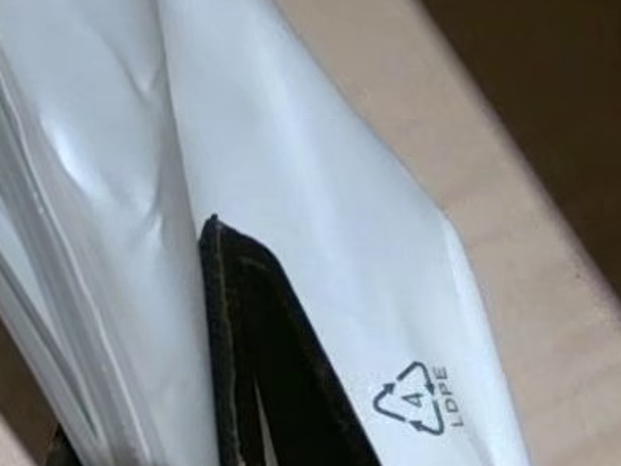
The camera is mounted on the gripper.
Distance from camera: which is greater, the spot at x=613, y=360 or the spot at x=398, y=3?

The spot at x=398, y=3

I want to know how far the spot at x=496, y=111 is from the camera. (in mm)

263 mm

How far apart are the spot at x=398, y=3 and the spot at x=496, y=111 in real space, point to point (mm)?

38 mm

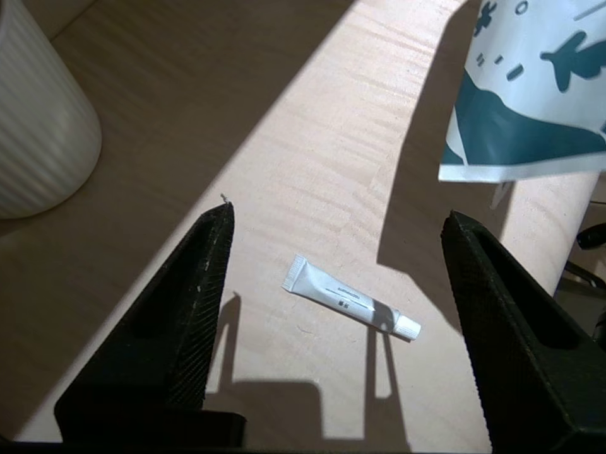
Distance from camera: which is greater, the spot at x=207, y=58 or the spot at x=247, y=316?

The spot at x=207, y=58

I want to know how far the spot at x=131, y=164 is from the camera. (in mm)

241 mm

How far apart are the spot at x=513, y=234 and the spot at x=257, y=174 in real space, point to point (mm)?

153 mm

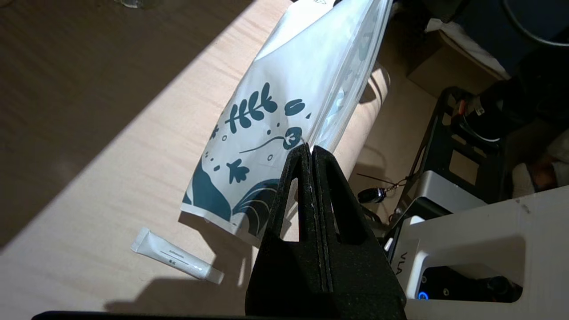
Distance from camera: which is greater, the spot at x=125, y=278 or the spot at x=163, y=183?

The spot at x=163, y=183

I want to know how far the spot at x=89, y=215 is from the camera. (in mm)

217 mm

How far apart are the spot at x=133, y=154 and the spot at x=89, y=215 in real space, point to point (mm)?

58 mm

